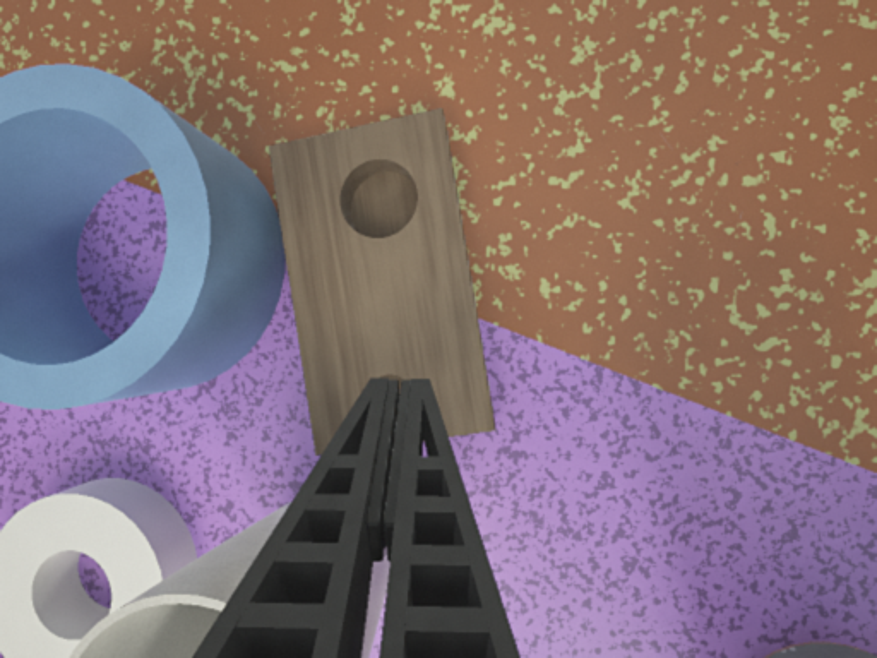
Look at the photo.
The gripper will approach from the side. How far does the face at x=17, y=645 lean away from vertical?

90°

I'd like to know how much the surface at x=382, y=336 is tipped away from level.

0°

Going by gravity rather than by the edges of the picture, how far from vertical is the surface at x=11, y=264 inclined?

0°

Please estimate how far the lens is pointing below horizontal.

83°

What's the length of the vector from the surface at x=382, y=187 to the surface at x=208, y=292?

0.07 metres

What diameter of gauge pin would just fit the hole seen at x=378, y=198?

0.03 metres

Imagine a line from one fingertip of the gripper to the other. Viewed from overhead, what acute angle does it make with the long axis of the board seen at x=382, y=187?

80°

